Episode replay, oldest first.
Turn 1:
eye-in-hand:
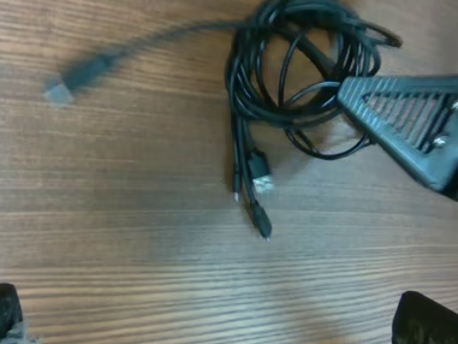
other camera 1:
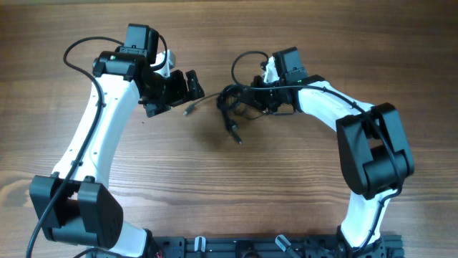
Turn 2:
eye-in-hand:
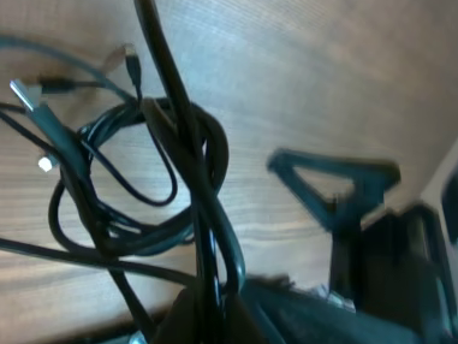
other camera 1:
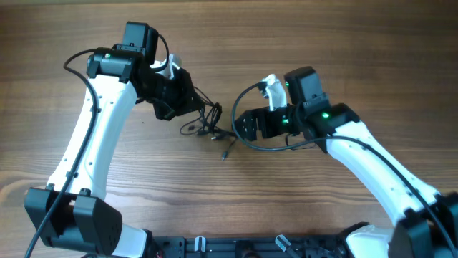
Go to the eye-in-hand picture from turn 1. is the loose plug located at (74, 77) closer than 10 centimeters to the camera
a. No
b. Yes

a. No

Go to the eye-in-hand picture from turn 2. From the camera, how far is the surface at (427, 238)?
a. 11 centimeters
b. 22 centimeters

b. 22 centimeters

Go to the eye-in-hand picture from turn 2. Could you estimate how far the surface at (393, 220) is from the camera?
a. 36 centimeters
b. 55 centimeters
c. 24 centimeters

c. 24 centimeters

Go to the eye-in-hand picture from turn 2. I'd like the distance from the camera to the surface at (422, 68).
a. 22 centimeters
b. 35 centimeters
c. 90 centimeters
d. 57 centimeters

d. 57 centimeters

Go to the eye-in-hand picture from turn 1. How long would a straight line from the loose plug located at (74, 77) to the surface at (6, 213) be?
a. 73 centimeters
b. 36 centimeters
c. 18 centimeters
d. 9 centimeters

d. 9 centimeters

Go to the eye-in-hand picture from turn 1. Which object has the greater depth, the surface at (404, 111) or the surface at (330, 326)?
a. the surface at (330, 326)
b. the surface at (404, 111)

a. the surface at (330, 326)

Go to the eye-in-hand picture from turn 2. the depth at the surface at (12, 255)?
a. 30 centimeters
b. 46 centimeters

a. 30 centimeters

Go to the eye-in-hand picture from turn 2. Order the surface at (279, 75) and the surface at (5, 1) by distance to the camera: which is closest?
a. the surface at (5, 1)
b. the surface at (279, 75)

a. the surface at (5, 1)

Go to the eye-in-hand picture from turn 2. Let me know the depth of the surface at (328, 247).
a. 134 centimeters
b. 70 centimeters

b. 70 centimeters

